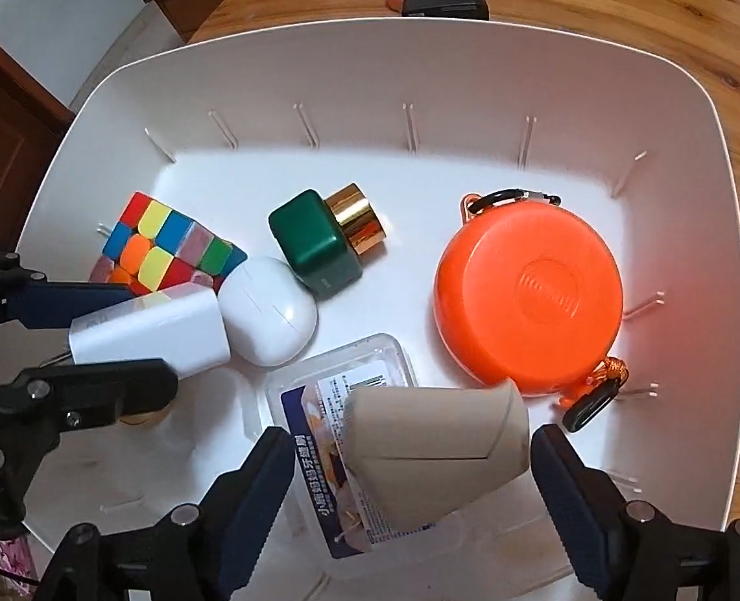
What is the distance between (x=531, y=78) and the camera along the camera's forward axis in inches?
5.37

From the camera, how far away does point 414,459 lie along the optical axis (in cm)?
9.9

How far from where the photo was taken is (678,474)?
88mm

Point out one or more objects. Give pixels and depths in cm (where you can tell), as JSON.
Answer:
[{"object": "white bin", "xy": [726, 232], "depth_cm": 8.7}, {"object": "beige case", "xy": [434, 452], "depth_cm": 9.9}, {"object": "clear plastic box", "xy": [344, 381]}, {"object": "orange case", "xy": [528, 294], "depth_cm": 13.0}]

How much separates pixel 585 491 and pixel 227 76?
0.737 feet

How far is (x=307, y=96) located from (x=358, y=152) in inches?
1.76

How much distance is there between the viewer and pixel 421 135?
7.31 inches

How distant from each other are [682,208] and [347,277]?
0.147 meters

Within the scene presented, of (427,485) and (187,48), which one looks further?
(187,48)

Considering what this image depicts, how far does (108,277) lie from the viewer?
0.539 feet

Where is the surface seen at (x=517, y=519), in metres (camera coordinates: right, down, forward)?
(0.062, 0.095, 0.146)

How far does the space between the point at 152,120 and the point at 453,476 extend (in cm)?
25.9

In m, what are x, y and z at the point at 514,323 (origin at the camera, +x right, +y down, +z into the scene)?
(0.049, 0.008, 0.129)

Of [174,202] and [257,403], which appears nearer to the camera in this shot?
[257,403]

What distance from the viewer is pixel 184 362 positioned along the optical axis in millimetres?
116

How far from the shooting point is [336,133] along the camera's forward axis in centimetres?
20.2

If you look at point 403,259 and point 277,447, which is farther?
point 403,259

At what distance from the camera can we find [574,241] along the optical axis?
0.430 feet
